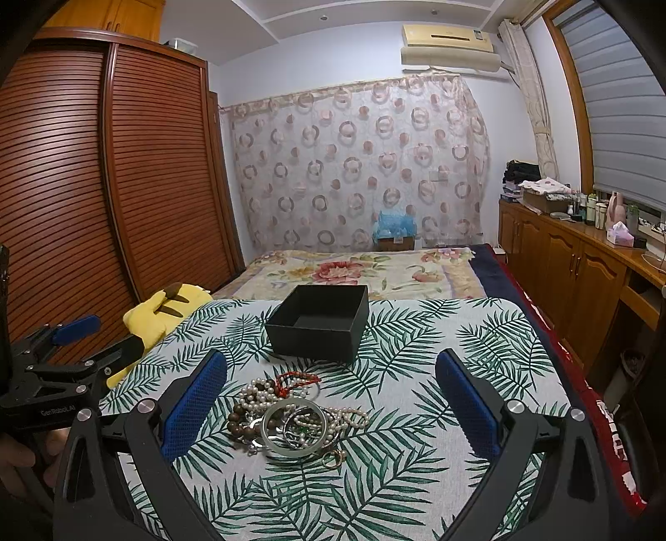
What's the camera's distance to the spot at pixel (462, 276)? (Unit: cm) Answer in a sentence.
Relative to the camera, the spot at pixel (462, 276) sits at a depth of 113.7 centimeters.
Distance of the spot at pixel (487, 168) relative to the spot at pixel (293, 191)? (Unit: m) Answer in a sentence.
The actual distance between the spot at pixel (293, 191) and the spot at pixel (487, 168) is close to 1.755 meters.
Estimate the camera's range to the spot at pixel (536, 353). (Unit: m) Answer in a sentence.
Looking through the camera, the spot at pixel (536, 353) is about 0.270 meters away.
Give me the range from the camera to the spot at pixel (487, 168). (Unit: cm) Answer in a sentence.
The spot at pixel (487, 168) appears at a camera distance of 176.5 centimeters.
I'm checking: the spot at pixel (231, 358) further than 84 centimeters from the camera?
no
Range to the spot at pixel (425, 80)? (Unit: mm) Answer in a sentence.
The estimated depth of the spot at pixel (425, 80) from the camera is 1562 millimeters.
